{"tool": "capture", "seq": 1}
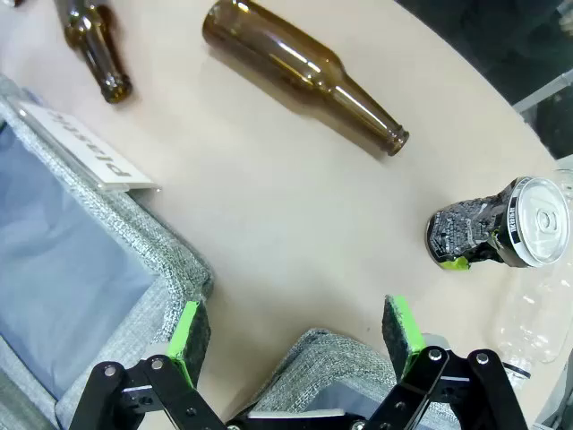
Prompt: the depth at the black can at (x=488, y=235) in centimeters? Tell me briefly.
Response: Depth: 18.9 centimetres.

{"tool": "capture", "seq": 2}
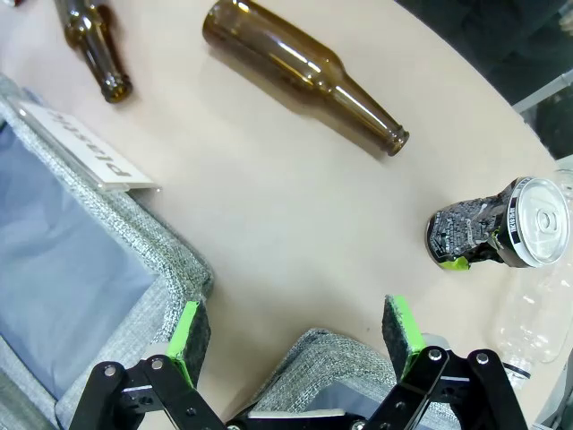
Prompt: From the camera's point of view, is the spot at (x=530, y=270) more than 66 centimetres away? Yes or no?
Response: no

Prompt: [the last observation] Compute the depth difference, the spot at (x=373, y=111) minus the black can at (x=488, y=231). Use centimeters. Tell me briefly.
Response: 5.3 centimetres more distance.

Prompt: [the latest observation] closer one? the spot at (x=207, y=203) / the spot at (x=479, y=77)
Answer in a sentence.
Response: It looks like the spot at (x=207, y=203) is nearer.

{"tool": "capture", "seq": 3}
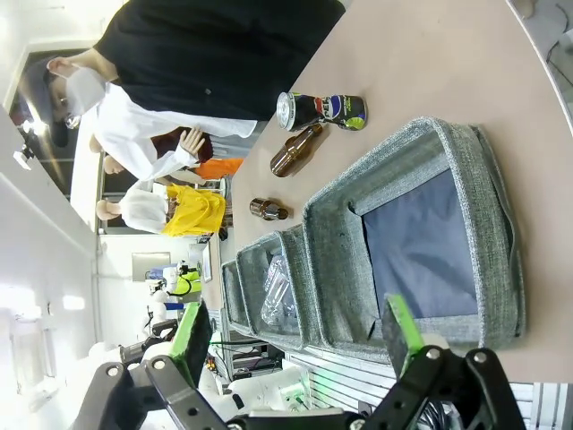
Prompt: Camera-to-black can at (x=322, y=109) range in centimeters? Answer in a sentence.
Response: It's 45.4 centimetres away.

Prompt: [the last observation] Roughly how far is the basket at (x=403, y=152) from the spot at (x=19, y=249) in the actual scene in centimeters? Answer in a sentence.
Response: The distance is about 321.7 centimetres.

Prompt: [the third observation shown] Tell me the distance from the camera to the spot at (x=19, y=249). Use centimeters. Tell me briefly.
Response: 222.9 centimetres, roughly.

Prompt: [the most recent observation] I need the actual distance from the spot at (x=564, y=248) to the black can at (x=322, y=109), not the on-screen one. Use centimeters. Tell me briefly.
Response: Estimated: 36.3 centimetres.

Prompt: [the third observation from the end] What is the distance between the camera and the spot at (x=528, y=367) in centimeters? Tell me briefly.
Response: About 27.5 centimetres.

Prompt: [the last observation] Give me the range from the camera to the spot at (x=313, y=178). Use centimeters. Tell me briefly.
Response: About 64.9 centimetres from the camera.

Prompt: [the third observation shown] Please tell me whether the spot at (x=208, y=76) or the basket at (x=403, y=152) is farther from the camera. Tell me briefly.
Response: The spot at (x=208, y=76), by depth.

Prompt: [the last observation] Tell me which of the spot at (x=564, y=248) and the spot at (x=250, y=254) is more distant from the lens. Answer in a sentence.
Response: The spot at (x=250, y=254) is more distant.

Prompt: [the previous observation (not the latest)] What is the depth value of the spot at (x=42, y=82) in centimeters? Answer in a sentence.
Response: It's roughly 24.0 centimetres from the lens.

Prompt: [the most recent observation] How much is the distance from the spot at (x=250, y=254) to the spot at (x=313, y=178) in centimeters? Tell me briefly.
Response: Estimated: 27.2 centimetres.

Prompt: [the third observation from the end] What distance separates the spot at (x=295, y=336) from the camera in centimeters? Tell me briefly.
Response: Maybe 24.8 centimetres.

